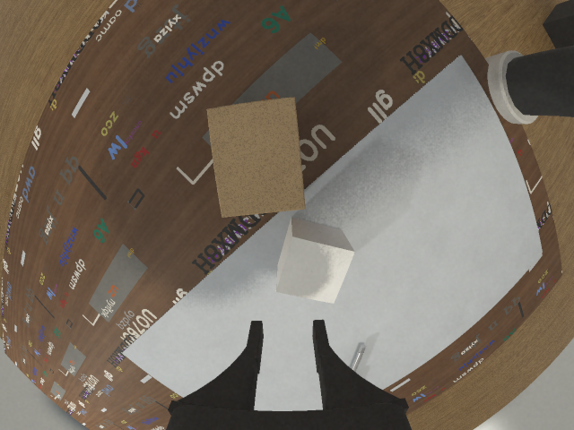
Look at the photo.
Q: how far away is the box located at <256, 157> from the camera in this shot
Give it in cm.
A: approx. 17.9 centimeters
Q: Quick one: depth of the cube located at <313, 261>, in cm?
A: approx. 20.0 centimeters
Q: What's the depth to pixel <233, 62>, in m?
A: approx. 0.205 meters
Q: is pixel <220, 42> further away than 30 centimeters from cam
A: no
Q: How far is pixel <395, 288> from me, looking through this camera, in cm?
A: approx. 26.8 centimeters
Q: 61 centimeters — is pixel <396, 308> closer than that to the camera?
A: yes
